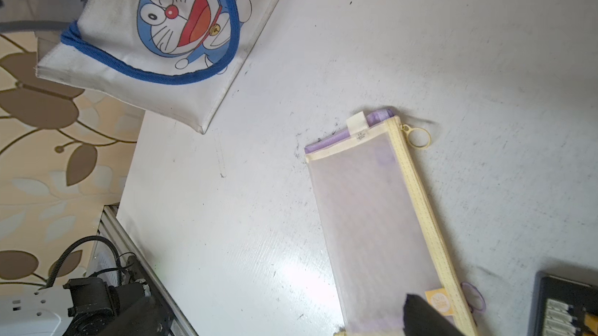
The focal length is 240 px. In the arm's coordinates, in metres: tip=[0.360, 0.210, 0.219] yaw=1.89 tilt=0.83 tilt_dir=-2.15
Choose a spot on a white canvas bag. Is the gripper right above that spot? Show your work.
White canvas bag: at (101, 49)
Where the gripper would land: (385, 248)
Gap right in the picture ≈ -0.251 m
Gap up in the picture ≈ 0.205 m
Picture right, in the arm's axes = (cos(yaw), sin(yaw)) = (cos(1.89), sin(1.89)) = (-0.314, 0.949)
Picture up, in the arm's axes = (-sin(yaw), cos(yaw)) = (-0.949, -0.314)
Move = gap right × picture right + gap up × picture up = -0.251 × (-0.314, 0.949) + 0.205 × (-0.949, -0.314) = (-0.116, -0.303) m
Goal = tip + move = (0.360, 0.210) + (-0.116, -0.303) = (0.244, -0.093) m
Length of the move = √((-0.116)² + (-0.303)²) = 0.324 m
Lined up (within 0.02 m)? 0.324 ≥ 0.02, so no
